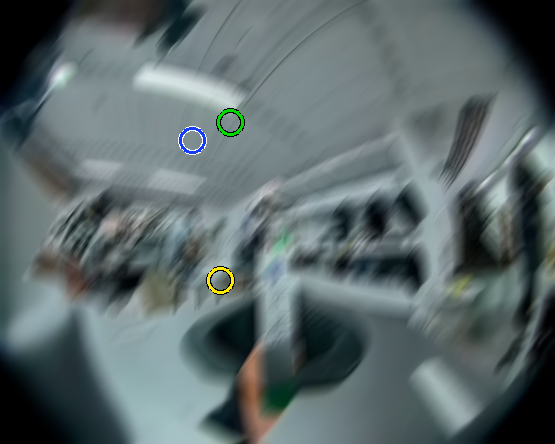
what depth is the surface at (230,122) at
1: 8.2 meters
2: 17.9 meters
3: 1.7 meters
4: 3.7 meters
3: 1.7 meters

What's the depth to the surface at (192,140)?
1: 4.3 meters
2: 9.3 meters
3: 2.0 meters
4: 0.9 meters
3: 2.0 meters

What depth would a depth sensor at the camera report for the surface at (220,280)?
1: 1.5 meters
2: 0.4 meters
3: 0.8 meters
1: 1.5 meters

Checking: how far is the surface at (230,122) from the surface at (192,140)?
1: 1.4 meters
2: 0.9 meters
2: 0.9 meters

